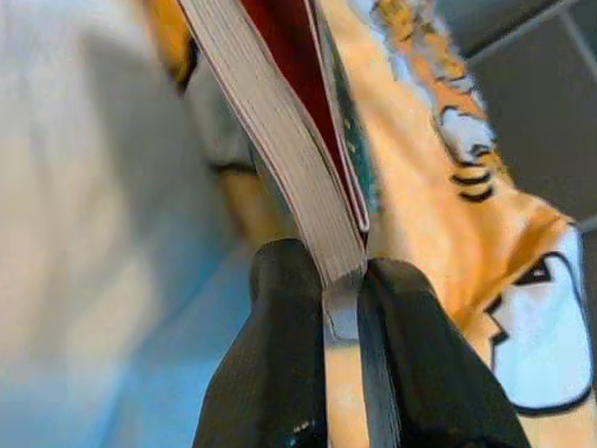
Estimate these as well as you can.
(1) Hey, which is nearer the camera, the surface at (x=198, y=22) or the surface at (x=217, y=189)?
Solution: surface at (x=198, y=22)
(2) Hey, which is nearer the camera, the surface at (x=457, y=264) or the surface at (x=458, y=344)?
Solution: surface at (x=458, y=344)
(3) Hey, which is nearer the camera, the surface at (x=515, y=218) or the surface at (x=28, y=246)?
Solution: surface at (x=28, y=246)
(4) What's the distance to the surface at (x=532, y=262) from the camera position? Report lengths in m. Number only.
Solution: 0.33
